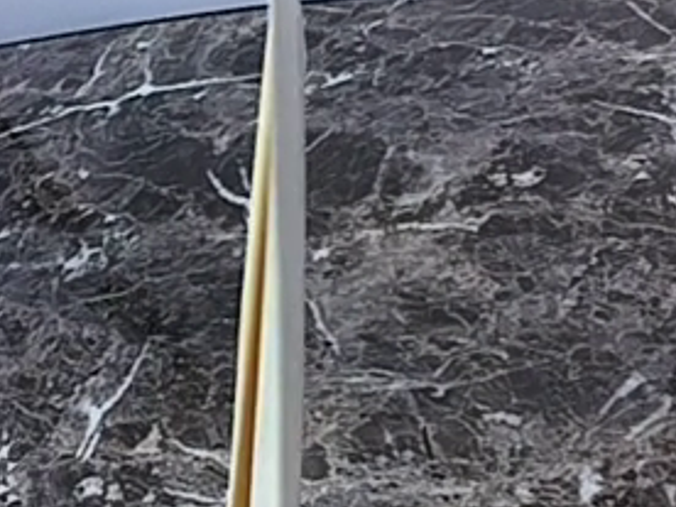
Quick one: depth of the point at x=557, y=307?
352 millimetres
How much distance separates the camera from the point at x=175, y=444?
375 millimetres
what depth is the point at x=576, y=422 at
315 millimetres
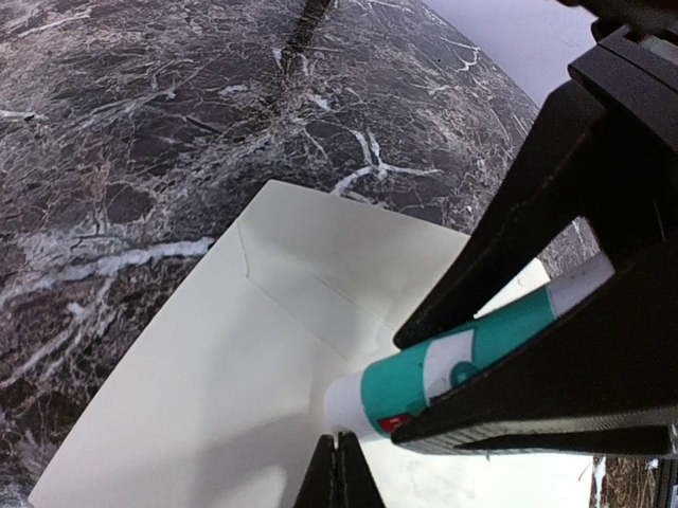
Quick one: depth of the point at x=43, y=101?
106 millimetres
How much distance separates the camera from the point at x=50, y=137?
102 millimetres
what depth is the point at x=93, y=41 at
131 millimetres
